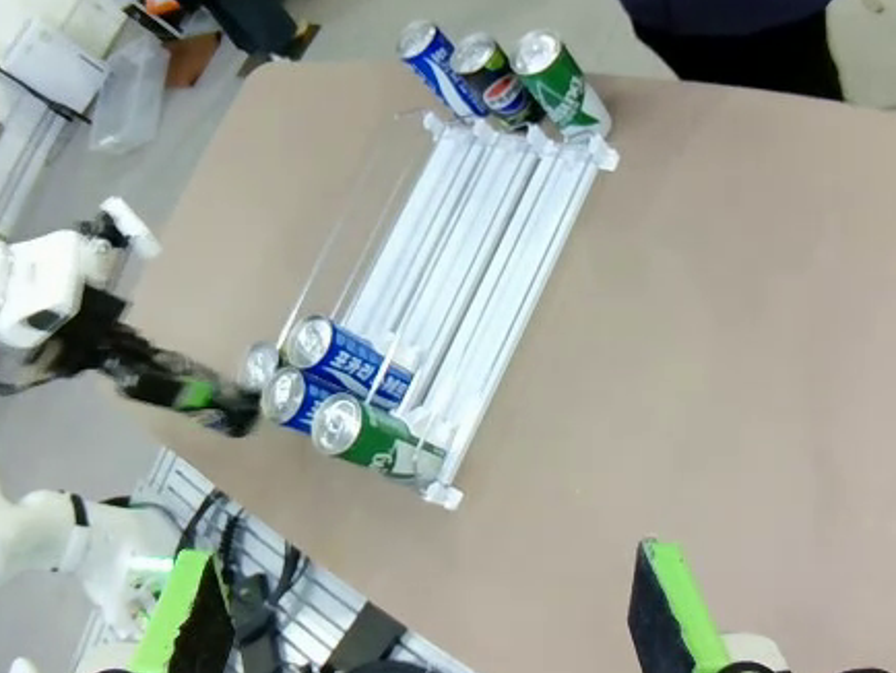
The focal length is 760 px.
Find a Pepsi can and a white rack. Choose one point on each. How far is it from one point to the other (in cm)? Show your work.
Pepsi can: at (424, 48), depth ~ 75.1 cm
White rack: at (446, 277), depth ~ 77.7 cm
Gap across the image ~ 24.1 cm
Depth gap = 77.7 - 75.1 = 2.6 cm
Distance = sqrt(gap across the image**2 + depth gap**2) = sqrt(24.1**2 + 2.6**2) = 24.2 cm
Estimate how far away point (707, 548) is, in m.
0.55
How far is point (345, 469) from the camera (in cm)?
76.9
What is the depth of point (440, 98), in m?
0.82
